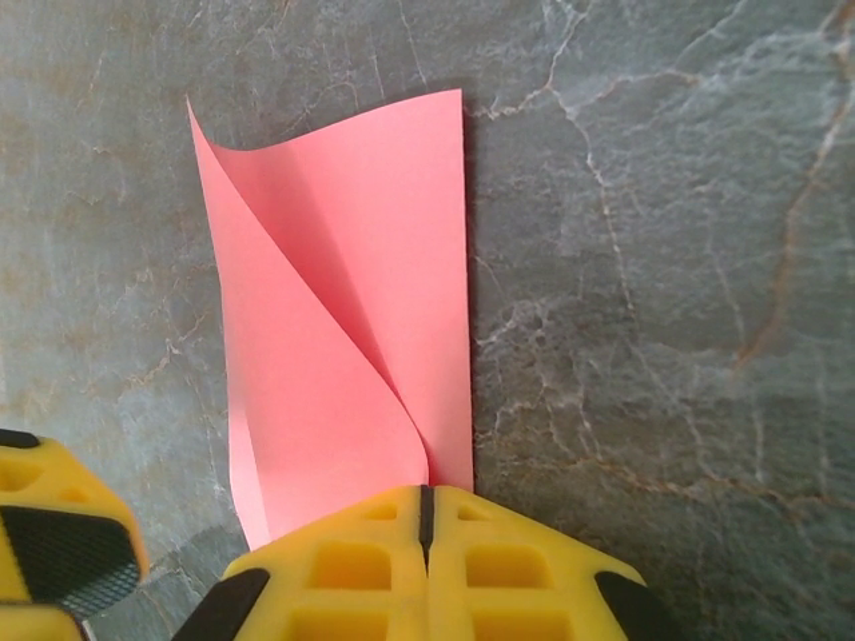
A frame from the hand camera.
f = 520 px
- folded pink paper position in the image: (349,307)
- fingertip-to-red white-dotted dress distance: not found
